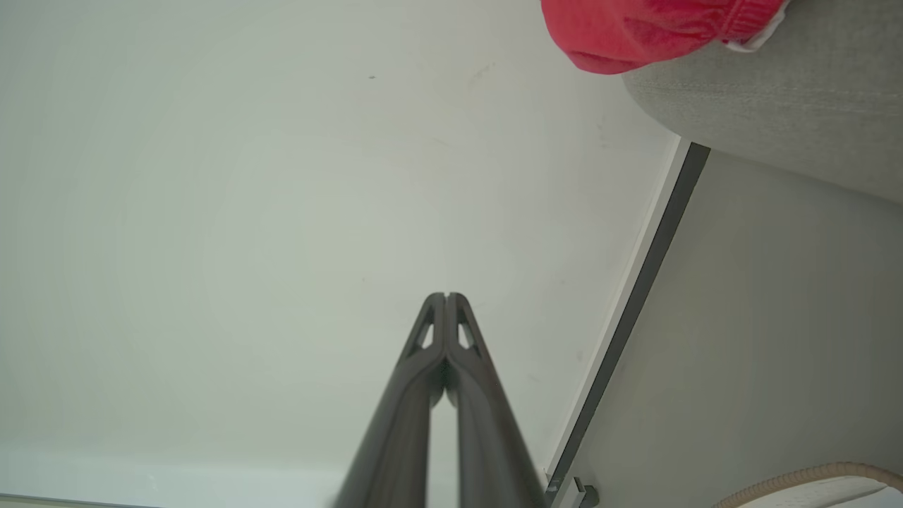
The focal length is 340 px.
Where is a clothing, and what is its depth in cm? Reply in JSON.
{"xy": [650, 28], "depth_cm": 16.3}
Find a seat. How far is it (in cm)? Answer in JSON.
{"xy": [776, 120], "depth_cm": 19.0}
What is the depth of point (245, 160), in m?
0.57
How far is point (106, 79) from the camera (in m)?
0.50
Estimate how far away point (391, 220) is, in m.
0.64
